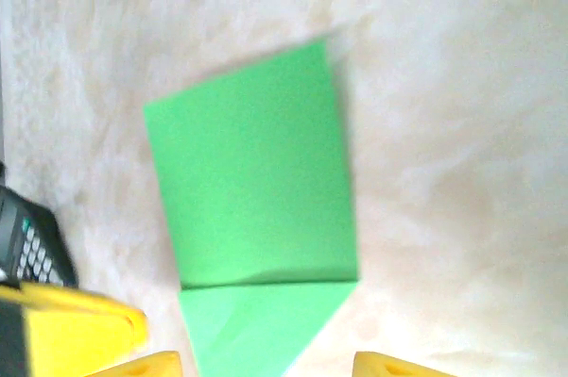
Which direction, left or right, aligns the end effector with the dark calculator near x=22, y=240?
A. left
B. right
A. left
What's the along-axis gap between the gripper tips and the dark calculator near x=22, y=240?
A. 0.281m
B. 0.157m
A. 0.281m
